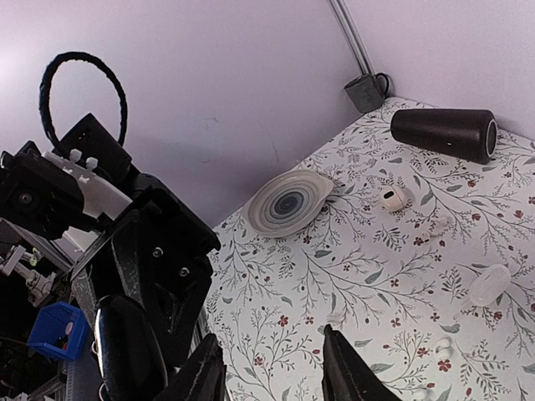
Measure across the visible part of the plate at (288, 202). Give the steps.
Real size ≈ 18.4 cm
Edges: (258, 232), (317, 173)
Apparent size = √((317 - 258)² + (232 - 173)²) = 83 px
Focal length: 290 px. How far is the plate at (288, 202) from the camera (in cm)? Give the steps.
Distance = focal length × real size / apparent size = 290 × 18.4 / 83 = 64.3 cm
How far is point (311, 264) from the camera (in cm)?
48.4
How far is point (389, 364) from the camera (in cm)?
29.9
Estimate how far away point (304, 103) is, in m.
0.737
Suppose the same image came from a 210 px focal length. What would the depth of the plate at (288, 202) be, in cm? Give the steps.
Distance = focal length × real size / apparent size = 210 × 18.4 / 83 = 46.6 cm
